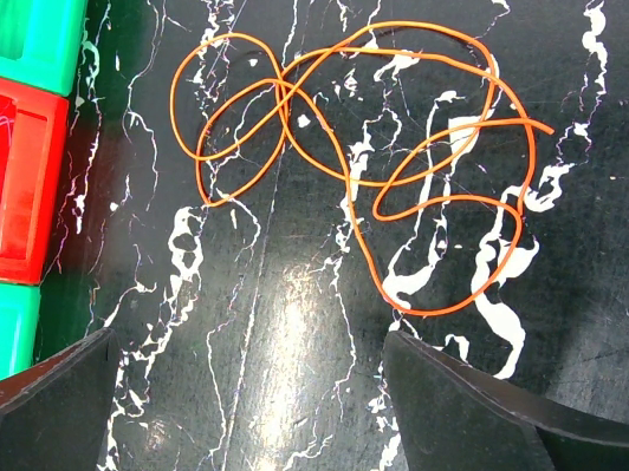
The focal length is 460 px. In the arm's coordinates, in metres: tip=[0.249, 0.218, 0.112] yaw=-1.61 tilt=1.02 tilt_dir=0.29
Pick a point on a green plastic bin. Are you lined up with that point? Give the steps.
Green plastic bin: pixel (33, 28)
Going straight down, the gripper lands at: (340, 330)
Gap right in the picture ~ -0.168 m
Gap up in the picture ~ 0.180 m
Picture right, in the arm's axes = (cos(yaw), sin(yaw)) = (cos(-1.61), sin(-1.61)) = (-0.039, -0.999)
Picture up, in the arm's axes = (-sin(yaw), cos(yaw)) = (0.999, -0.039)
Move = gap right * picture right + gap up * picture up = -0.168 * (-0.039, -0.999) + 0.180 * (0.999, -0.039) = (0.186, 0.161) m
Goal = tip + move = (0.249, 0.218) + (0.186, 0.161) = (0.435, 0.379) m
Length of the move = sqrt(0.186**2 + 0.161**2) = 0.246 m
Lined up (within 0.02 m)? 0.246 >= 0.02, so no
